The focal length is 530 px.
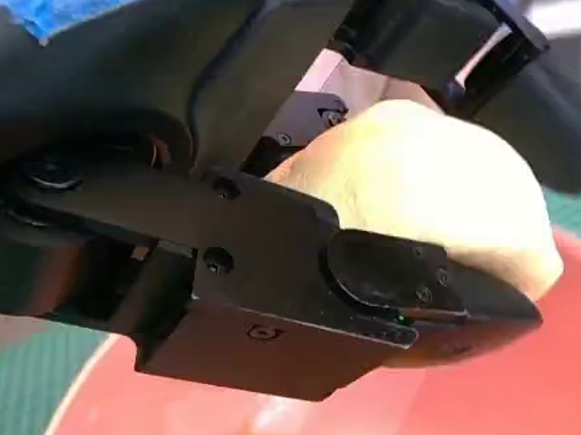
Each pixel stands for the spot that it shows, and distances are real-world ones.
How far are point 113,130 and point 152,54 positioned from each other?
0.01 m

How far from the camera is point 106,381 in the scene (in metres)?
0.18

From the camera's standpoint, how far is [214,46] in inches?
2.56

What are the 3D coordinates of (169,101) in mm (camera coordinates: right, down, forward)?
(-15, -15, 67)

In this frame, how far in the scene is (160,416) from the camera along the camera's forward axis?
0.653 ft

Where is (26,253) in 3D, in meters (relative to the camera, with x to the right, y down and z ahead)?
(-0.029, 0.004, 0.061)

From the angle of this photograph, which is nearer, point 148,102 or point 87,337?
point 148,102

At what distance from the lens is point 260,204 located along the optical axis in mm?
75

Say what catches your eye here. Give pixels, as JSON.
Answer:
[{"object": "bread", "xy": [427, 184]}]

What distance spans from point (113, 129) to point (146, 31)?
1.3 centimetres

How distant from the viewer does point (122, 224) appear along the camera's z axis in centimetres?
6.3

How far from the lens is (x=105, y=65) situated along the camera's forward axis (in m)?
0.06

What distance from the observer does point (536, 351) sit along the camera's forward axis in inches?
7.90

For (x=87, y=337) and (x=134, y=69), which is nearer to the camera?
(x=134, y=69)

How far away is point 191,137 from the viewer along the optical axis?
74 mm

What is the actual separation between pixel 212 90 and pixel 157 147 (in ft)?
0.04

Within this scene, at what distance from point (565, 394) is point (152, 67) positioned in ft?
0.63
